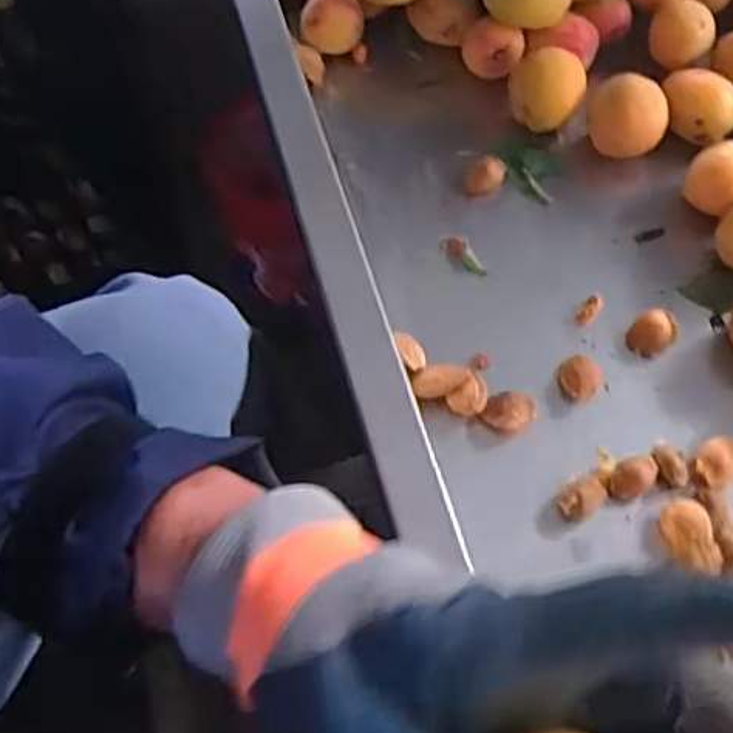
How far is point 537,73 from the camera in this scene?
0.493 meters

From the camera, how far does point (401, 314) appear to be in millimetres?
481

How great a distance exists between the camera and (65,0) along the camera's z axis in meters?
0.617

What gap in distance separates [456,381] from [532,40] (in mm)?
237

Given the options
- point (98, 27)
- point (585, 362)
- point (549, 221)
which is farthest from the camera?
point (98, 27)

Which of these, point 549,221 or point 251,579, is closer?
point 251,579

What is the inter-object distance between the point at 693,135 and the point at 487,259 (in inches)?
5.95

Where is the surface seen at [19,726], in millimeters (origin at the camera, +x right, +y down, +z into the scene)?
(-274, 285, 799)

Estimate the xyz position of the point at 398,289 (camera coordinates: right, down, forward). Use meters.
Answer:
(0.019, -0.044, 0.488)

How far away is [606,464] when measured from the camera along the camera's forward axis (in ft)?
1.426

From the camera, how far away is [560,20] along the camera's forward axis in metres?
0.508

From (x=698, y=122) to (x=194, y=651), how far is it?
1.299 feet

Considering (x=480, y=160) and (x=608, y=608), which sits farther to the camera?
(x=480, y=160)

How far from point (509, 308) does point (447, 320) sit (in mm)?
35

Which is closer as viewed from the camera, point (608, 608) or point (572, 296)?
point (608, 608)

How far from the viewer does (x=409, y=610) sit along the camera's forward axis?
0.250 m

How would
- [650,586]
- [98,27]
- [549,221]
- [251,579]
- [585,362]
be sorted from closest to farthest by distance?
[650,586] → [251,579] → [585,362] → [549,221] → [98,27]

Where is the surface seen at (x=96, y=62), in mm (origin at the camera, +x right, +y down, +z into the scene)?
(-204, -235, 672)

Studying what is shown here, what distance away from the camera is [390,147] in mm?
533

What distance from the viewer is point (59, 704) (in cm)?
80.6

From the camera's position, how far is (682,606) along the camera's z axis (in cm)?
22.4

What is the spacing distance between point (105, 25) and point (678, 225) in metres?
0.442

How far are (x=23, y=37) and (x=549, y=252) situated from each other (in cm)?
41.5
